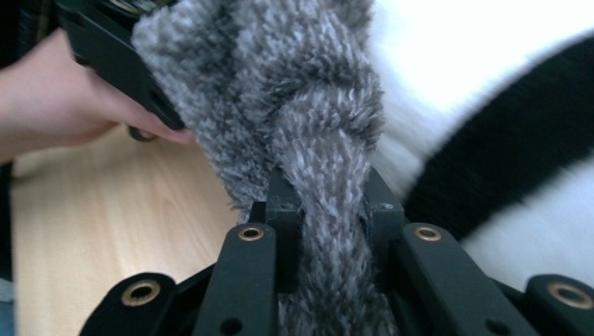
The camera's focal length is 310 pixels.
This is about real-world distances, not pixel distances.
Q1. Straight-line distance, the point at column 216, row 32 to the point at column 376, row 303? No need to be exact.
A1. Around 8 cm.

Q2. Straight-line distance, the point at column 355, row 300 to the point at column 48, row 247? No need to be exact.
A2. Around 26 cm.

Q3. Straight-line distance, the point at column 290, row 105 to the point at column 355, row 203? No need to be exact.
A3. Around 3 cm.

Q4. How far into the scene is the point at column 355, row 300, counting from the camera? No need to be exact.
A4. 7 cm or so.

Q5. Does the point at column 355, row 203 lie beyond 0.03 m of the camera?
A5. Yes

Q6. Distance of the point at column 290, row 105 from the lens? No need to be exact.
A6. About 8 cm from the camera.

